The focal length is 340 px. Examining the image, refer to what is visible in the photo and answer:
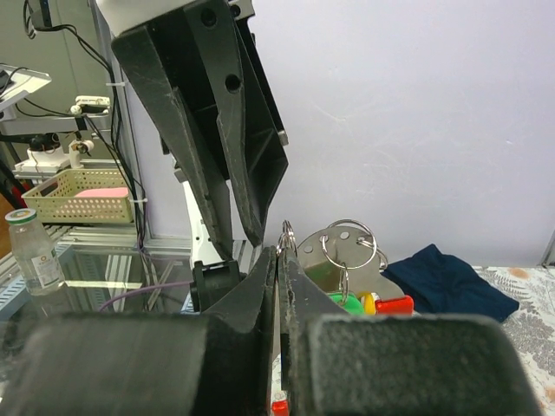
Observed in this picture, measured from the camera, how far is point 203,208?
0.163 m

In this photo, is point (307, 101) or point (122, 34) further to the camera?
point (307, 101)

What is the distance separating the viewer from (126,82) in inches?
27.18

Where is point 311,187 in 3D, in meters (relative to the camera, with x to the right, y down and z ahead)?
(0.072, -0.056, 0.789)

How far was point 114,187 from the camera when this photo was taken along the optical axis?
1.104 meters

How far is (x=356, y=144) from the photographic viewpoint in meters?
0.739

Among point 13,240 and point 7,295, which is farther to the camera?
point 7,295

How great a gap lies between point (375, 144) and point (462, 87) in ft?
0.653

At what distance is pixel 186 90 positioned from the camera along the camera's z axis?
181 mm

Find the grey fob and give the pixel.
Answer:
(347,251)

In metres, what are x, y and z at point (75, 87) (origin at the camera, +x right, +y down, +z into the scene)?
(-1.276, -0.779, 2.093)

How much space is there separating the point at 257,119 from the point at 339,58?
545 mm

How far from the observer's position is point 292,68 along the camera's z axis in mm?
677

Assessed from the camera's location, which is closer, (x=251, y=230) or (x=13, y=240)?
(x=251, y=230)

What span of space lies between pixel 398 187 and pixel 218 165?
657 millimetres

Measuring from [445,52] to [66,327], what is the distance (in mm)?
773

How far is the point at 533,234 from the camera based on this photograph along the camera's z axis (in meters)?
0.815

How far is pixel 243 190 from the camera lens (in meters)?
0.163
